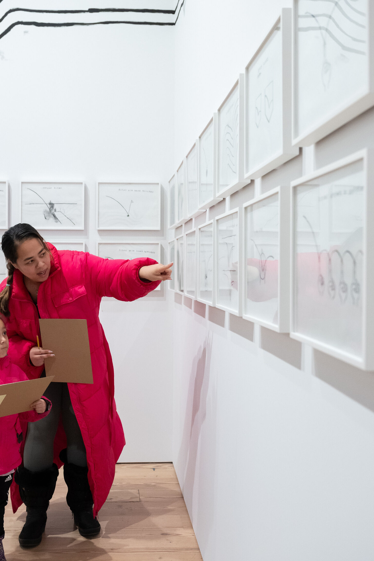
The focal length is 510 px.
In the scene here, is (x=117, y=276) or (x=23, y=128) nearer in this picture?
(x=117, y=276)

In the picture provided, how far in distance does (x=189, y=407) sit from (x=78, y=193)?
144cm

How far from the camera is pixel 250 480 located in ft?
4.24

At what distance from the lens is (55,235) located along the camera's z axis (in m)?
3.04

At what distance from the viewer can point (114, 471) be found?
7.74 ft

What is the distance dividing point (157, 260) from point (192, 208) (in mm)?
1056

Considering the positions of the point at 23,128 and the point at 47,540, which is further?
the point at 23,128

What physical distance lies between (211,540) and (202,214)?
1181 mm

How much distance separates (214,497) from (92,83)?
240 cm

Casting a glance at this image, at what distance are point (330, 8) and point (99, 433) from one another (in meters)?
1.95

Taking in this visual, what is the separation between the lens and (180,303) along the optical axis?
109 inches

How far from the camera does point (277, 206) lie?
94cm

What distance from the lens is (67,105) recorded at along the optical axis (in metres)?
3.03

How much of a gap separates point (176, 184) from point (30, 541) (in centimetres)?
178

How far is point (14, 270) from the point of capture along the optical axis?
2085mm

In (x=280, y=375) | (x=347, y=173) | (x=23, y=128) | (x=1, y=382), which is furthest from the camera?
(x=23, y=128)

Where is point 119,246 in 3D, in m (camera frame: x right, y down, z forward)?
(-0.41, -0.21, 3.07)

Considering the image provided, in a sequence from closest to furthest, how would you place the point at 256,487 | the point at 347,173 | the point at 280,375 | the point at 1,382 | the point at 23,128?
the point at 347,173, the point at 280,375, the point at 256,487, the point at 1,382, the point at 23,128

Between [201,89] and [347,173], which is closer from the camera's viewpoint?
[347,173]

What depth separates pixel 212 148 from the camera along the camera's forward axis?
5.47ft

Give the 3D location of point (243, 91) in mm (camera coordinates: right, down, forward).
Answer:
(137, -458, 1224)

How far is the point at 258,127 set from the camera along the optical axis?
1091 millimetres

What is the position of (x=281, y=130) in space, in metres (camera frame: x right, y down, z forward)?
(0.17, -0.28, 0.93)
